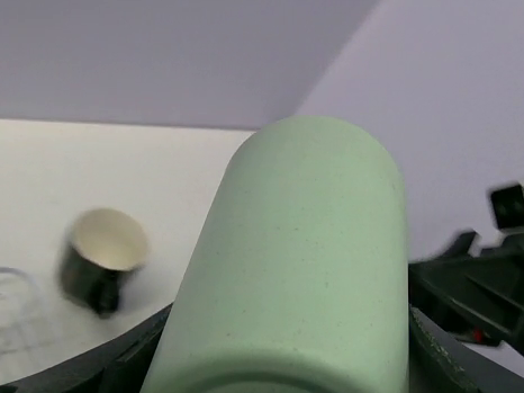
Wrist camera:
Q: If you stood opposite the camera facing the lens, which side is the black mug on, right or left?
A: right
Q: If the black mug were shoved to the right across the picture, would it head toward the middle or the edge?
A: the middle
